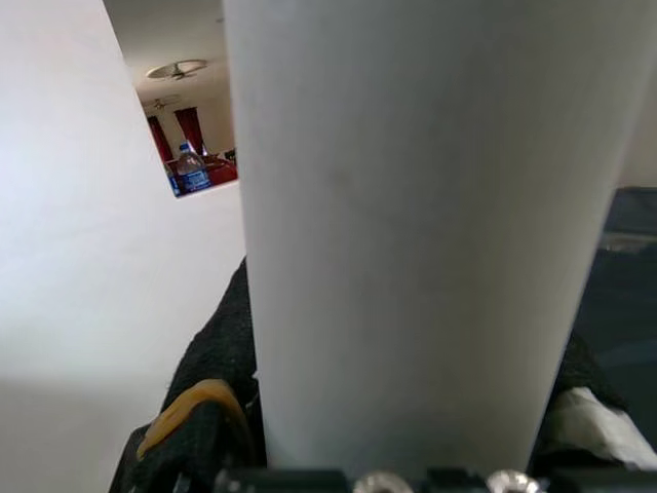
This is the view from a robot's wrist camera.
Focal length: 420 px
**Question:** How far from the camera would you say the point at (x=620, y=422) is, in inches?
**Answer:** I'd estimate 2.4in.

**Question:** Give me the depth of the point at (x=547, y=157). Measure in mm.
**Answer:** Somewhere near 45mm.

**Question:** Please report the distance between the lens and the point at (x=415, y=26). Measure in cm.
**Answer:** Estimated at 3.9cm.

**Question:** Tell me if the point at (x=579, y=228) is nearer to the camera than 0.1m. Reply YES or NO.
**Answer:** YES.

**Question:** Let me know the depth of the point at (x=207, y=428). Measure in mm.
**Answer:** Close to 61mm.

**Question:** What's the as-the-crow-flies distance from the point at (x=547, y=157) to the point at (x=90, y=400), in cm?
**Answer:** About 96.3cm, straight-line.

